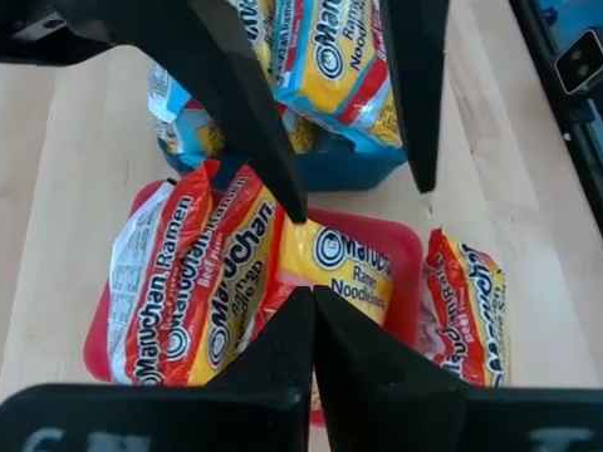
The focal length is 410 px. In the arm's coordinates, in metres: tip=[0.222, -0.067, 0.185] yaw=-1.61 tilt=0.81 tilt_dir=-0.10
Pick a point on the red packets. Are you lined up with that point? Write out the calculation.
Red packets: pixel (195, 291)
Where the gripper would land if lowered straight down: (268, 381)
Error right in the picture ≈ -0.042 m
Error up in the picture ≈ 0.029 m
Picture right, in the arm's axes = (cos(yaw), sin(yaw)) = (cos(-1.61), sin(-1.61)) = (-0.039, -0.999)
Picture up, in the arm's axes = (-sin(yaw), cos(yaw)) = (0.999, -0.039)
Move = error right · picture right + error up · picture up = -0.042 · (-0.039, -0.999) + 0.029 · (0.999, -0.039) = (0.031, 0.041) m
Target = tip + move = (0.222, -0.067) + (0.031, 0.041) = (0.253, -0.026) m
Length of the move = √(0.031² + 0.041²) = 0.051 m
Lined up (within 0.02 m)? 0.051 ≥ 0.02, so no
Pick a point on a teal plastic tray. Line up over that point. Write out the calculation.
Teal plastic tray: pixel (346, 171)
Where the gripper would land if lowered straight down: (268, 381)
Error right in the picture ≈ 0.054 m
Error up in the picture ≈ 0.144 m
Picture right, in the arm's axes = (cos(yaw), sin(yaw)) = (cos(-1.61), sin(-1.61)) = (-0.039, -0.999)
Picture up, in the arm's axes = (-sin(yaw), cos(yaw)) = (0.999, -0.039)
Move = error right · picture right + error up · picture up = 0.054 · (-0.039, -0.999) + 0.144 · (0.999, -0.039) = (0.142, -0.060) m
Target = tip + move = (0.222, -0.067) + (0.142, -0.060) = (0.364, -0.127) m
Length of the move = √(0.142² + (-0.060)²) = 0.154 m
Lined up before moving (within 0.02 m)? 0.154 ≥ 0.02, so no
